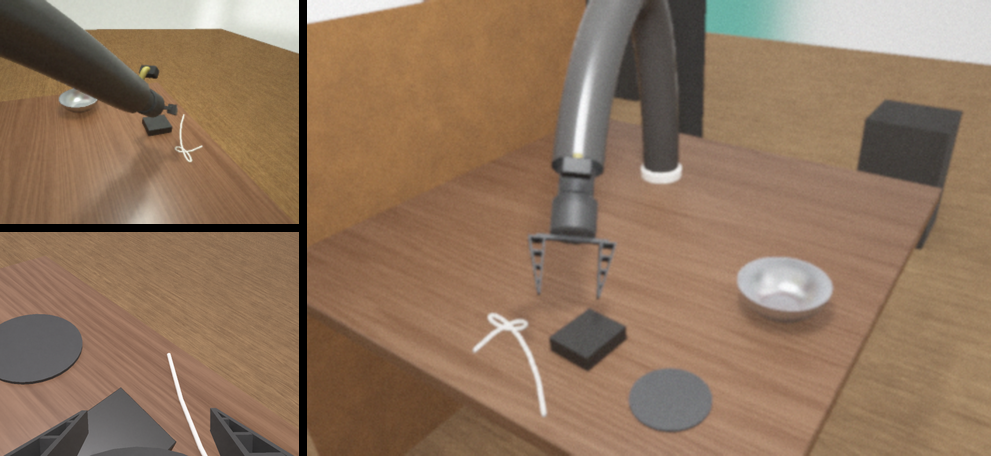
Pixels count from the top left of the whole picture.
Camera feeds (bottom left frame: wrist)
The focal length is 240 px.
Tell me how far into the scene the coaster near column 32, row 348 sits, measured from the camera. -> 10.9 inches
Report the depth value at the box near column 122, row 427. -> 8.1 inches
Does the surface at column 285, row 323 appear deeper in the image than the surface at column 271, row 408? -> yes
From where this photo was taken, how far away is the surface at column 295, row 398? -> 42.5 inches
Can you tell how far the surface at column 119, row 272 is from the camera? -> 62.4 inches
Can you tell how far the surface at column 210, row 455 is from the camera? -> 8.9 inches
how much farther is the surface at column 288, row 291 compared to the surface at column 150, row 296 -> 13.2 inches
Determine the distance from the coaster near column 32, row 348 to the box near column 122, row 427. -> 5.6 inches
